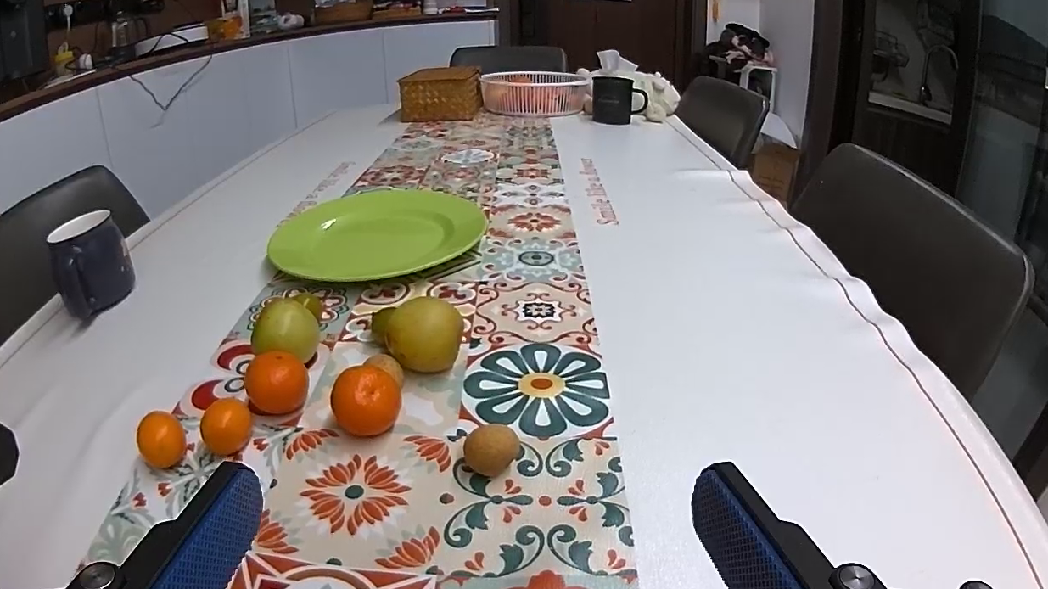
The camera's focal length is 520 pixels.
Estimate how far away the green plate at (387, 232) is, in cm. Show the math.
Real size ≈ 21.9 cm
Opposite edges: (267, 253), (485, 217)
Size in pixels = √((485 − 267)² + (253 − 217)²) = 221 px
Depth = focal length × real size ÷ size in pixels = 520 × 21.9 ÷ 221 = 51.5 cm
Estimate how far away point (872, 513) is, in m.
0.213
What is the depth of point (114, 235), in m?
0.427
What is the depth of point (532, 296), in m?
0.420
